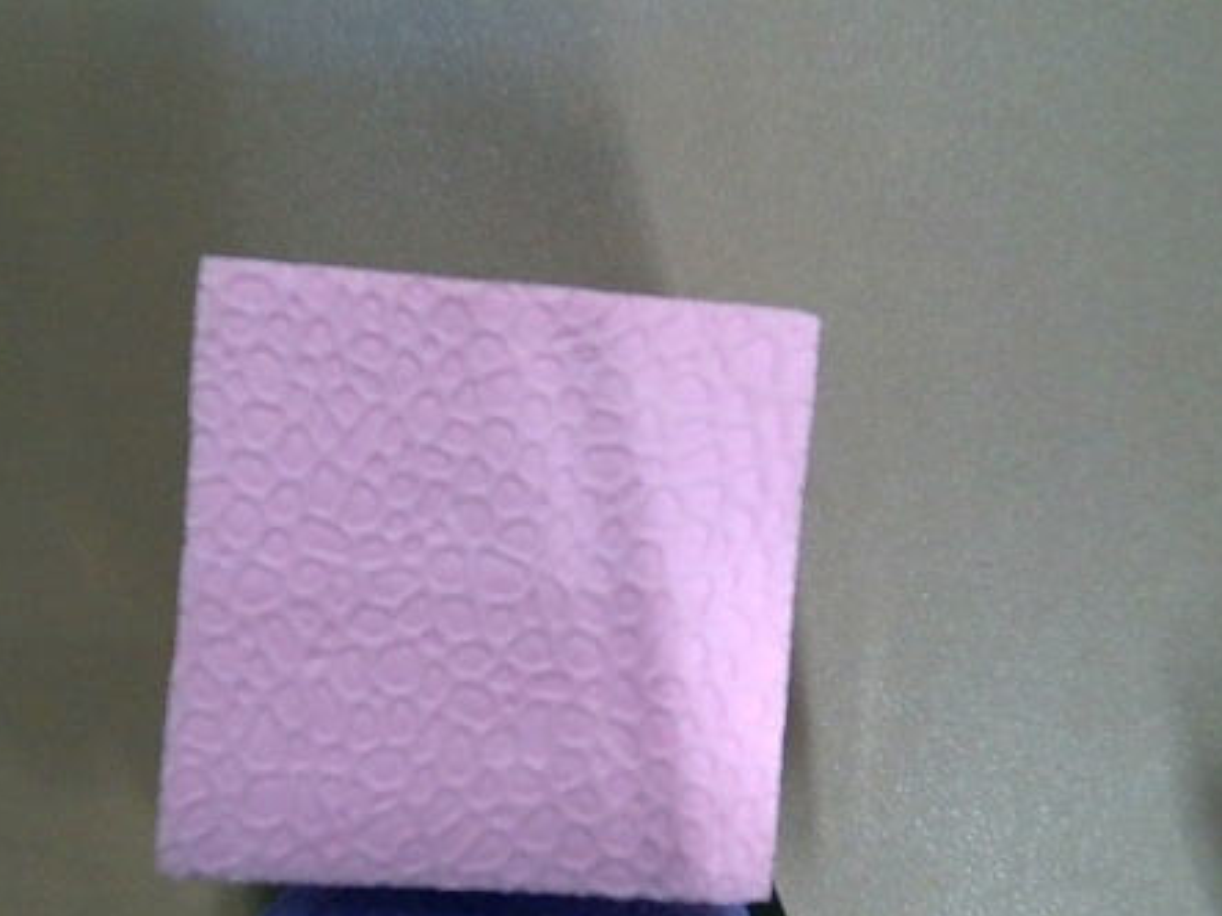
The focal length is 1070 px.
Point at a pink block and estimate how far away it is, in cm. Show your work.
Pixel: (481, 649)
Endpoints: (183, 565), (790, 617)
Span in the image = √((790 − 183)² + (617 − 565)²) = 609 px
True span ≈ 5.6 cm
Depth = focal length × true span / span in the image = 1070 × 5.6 / 609 = 9.8 cm
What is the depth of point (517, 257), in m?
0.17
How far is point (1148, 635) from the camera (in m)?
0.16
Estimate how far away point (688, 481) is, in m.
0.10
